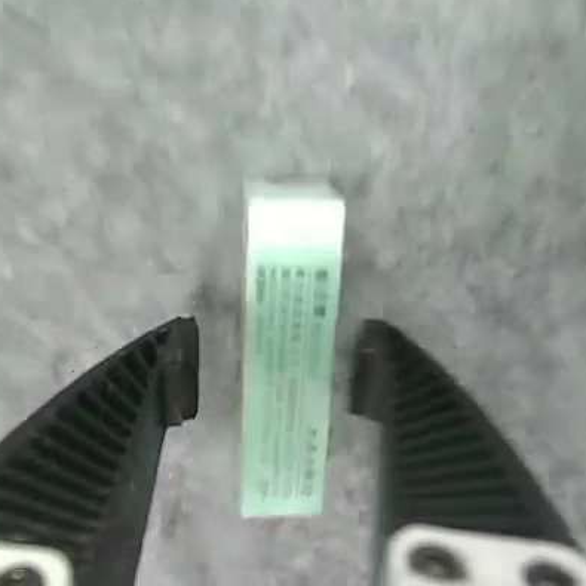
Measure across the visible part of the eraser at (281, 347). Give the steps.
Actual size ≈ 1.6 cm
Opposite edges: (243, 347), (334, 349)
Apparent size = √((334 - 243)² + (349 - 347)²) = 91 px
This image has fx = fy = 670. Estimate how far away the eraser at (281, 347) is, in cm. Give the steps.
Depth = focal length × actual size / apparent size = 670 × 1.6 / 91 = 11.8 cm
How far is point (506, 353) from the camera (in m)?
0.140
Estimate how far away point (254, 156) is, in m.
0.123
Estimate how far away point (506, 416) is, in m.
0.144
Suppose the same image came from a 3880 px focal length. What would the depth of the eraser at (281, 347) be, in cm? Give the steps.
Depth = focal length × actual size / apparent size = 3880 × 1.6 / 91 = 68.2 cm
